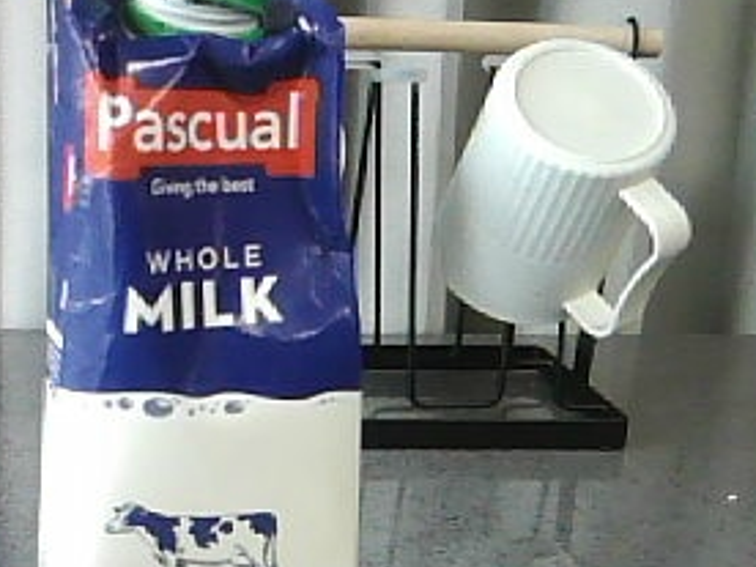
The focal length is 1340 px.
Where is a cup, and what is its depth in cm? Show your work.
Pixel: (554, 182)
Opposite edges: (520, 323), (634, 62)
Apparent size = sqrt((634 - 520)^2 + (323 - 62)^2) = 285 px
True size: about 11.7 cm
Depth = focal length * true size / apparent size = 1340 * 11.7 / 285 = 55.0 cm
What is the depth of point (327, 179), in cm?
28.6
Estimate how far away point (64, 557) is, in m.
0.301
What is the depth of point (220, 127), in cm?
27.6
